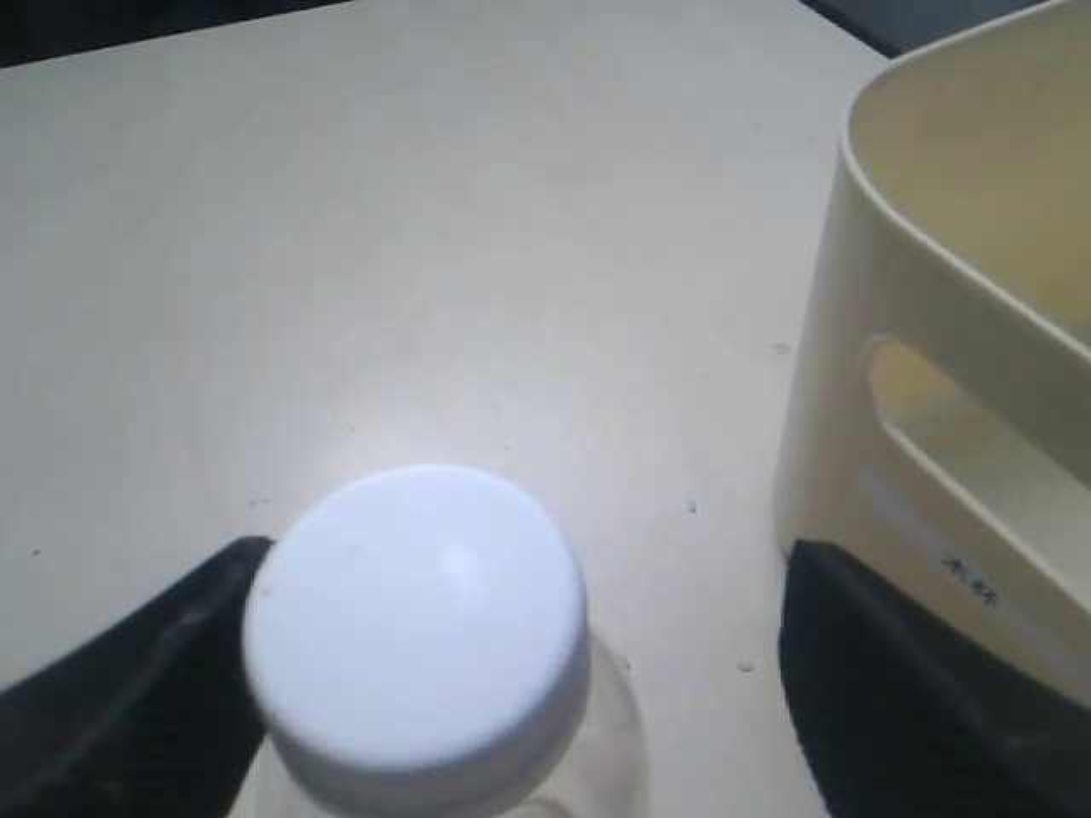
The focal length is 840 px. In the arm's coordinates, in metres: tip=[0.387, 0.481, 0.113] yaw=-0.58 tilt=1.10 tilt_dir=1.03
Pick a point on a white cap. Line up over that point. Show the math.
White cap: pixel (418, 643)
Going straight down, the gripper lands at: (538, 596)
Error right in the image ≈ -0.011 m
Error up in the image ≈ -0.020 m
Image right, in the arm's axes = (cos(yaw), sin(yaw)) = (cos(-0.58), sin(-0.58)) = (0.836, -0.548)
Image up, in the arm's axes = (-sin(yaw), cos(yaw)) = (0.548, 0.836)
Move = error right * image right + error up * image up = -0.011 * (0.836, -0.548) + (-0.020) * (0.548, 0.836) = (-0.020, -0.011) m
Goal = tip + move = (0.387, 0.481) + (-0.020, -0.011) = (0.367, 0.470) m
Distance to move = sqrt((-0.020)^2 + (-0.011)^2) = 0.023 m
Lined up already (within 0.02 m)? 0.023 >= 0.02, so no
